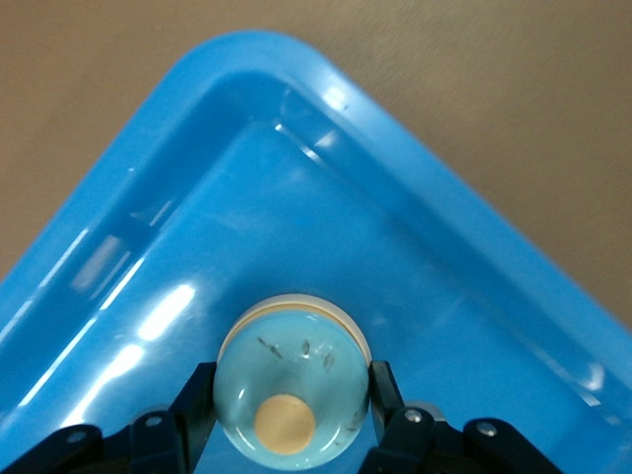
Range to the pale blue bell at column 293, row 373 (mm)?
125 mm
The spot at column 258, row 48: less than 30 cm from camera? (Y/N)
Y
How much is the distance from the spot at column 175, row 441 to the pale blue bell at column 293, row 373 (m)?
0.040 m
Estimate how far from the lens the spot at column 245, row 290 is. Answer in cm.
16.4 cm
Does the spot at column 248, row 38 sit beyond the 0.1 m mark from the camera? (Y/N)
Y
